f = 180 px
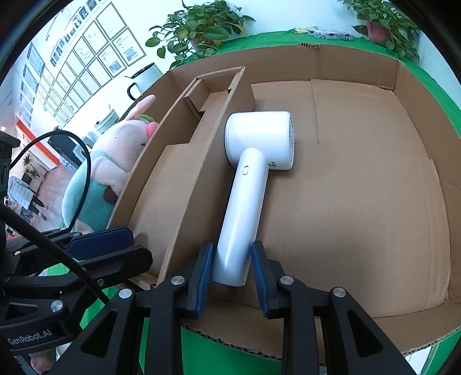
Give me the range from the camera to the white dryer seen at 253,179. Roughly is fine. Depth: 0.13 m.
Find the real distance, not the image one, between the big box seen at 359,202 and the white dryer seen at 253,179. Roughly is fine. Approximately 0.10 m.
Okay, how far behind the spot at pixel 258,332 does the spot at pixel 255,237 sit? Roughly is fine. Just about 0.05 m.
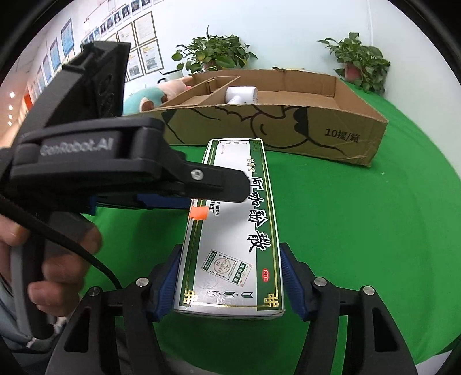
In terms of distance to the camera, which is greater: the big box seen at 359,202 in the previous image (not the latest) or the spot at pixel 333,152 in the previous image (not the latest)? I think the spot at pixel 333,152 in the previous image (not the latest).
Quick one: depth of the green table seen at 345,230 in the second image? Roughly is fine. Maybe 0.14 m.
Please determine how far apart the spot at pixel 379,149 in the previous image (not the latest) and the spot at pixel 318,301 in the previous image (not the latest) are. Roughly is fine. It's about 0.18 m.
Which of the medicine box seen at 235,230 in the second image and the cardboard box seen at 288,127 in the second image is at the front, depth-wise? Pretty sure it's the medicine box.
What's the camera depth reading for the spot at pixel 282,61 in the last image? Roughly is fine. The camera is 0.84 m from the spot at pixel 282,61 in the last image.
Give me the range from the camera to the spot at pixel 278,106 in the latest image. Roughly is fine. About 0.17 m from the camera.
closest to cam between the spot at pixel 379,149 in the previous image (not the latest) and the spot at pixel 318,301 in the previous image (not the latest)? The spot at pixel 318,301 in the previous image (not the latest) is closest.
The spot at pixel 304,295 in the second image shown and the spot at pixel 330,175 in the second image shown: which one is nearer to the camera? Should be the spot at pixel 304,295 in the second image shown.
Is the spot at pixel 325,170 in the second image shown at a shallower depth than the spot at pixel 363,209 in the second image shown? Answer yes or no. no
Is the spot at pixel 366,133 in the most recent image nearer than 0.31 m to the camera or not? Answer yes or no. yes
